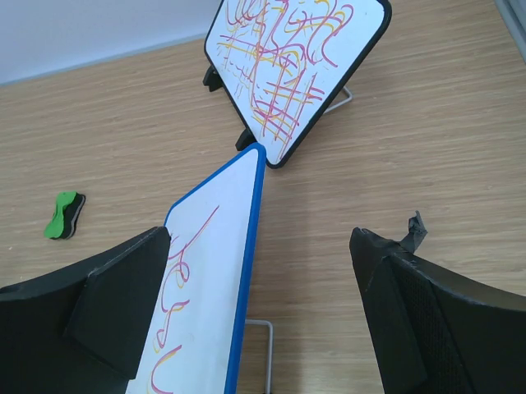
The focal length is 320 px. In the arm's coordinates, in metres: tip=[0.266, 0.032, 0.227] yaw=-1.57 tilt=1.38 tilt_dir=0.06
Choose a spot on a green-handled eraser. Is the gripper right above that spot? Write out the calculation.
Green-handled eraser: pixel (61, 227)
Going straight down, the gripper lands at: (317, 309)
Offset right in the image ~ -0.352 m
Offset up in the image ~ 0.117 m
Image right, in the arm's axes = (cos(yaw), sin(yaw)) = (cos(-1.57), sin(-1.57)) = (0.001, -1.000)
Image up, in the arm's axes = (-sin(yaw), cos(yaw)) = (1.000, 0.001)
Move = offset right * image right + offset up * image up = -0.352 * (0.001, -1.000) + 0.117 * (1.000, 0.001) = (0.117, 0.352) m
Goal = tip + move = (0.266, 0.032) + (0.117, 0.352) = (0.383, 0.384) m
Length of the move = sqrt(0.117**2 + 0.352**2) = 0.371 m
Lined up (within 0.02 m)? 0.371 >= 0.02, so no
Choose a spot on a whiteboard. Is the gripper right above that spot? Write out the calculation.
Whiteboard: pixel (189, 359)
Going straight down, the gripper lands at: (317, 309)
Offset right in the image ~ -0.084 m
Offset up in the image ~ -0.050 m
Image right, in the arm's axes = (cos(yaw), sin(yaw)) = (cos(-1.57), sin(-1.57)) = (0.001, -1.000)
Image up, in the arm's axes = (-sin(yaw), cos(yaw)) = (1.000, 0.001)
Move = offset right * image right + offset up * image up = -0.084 * (0.001, -1.000) + (-0.050) * (1.000, 0.001) = (-0.050, 0.084) m
Goal = tip + move = (0.266, 0.032) + (-0.050, 0.084) = (0.216, 0.116) m
Length of the move = sqrt((-0.050)**2 + 0.084**2) = 0.098 m
Lined up (within 0.02 m)? 0.098 >= 0.02, so no
